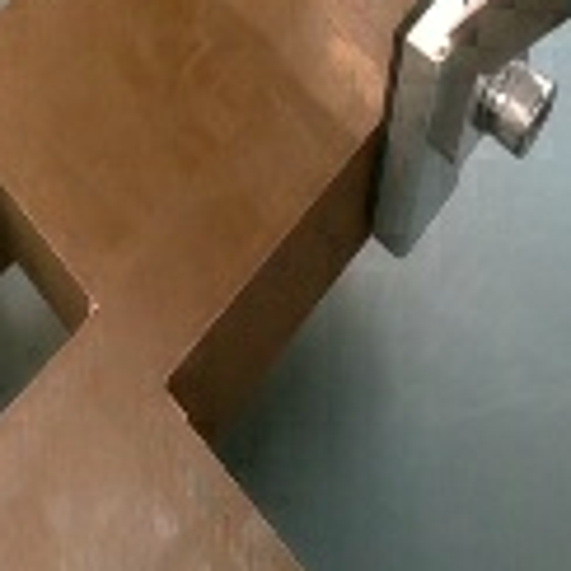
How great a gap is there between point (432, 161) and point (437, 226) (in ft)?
0.206

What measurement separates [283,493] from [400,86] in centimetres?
7.3

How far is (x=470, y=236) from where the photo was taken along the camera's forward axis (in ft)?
0.605

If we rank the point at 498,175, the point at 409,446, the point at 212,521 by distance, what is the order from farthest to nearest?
the point at 498,175, the point at 409,446, the point at 212,521

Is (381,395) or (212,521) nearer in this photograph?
(212,521)

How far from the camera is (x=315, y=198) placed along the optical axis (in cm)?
11.7

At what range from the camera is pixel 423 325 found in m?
0.175

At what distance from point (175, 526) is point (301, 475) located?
69mm

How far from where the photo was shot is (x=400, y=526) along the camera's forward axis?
156 mm

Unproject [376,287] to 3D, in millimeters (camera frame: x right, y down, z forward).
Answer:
(22, 0, 178)

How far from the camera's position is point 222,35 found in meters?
0.127

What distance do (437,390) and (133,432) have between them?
8.9 cm

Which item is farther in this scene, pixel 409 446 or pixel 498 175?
pixel 498 175

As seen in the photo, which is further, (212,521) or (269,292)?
(269,292)

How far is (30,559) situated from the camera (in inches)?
3.60

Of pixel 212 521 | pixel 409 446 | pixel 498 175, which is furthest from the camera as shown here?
pixel 498 175

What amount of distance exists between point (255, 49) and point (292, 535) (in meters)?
0.076

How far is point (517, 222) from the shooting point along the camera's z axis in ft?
0.613

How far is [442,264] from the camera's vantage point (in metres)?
0.181

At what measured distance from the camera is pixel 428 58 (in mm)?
107

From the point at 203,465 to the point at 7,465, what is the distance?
0.086 ft

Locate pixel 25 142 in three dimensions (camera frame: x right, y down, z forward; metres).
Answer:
(-0.043, -0.018, 0.118)

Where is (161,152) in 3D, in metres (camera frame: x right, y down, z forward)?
(-0.020, -0.016, 0.118)
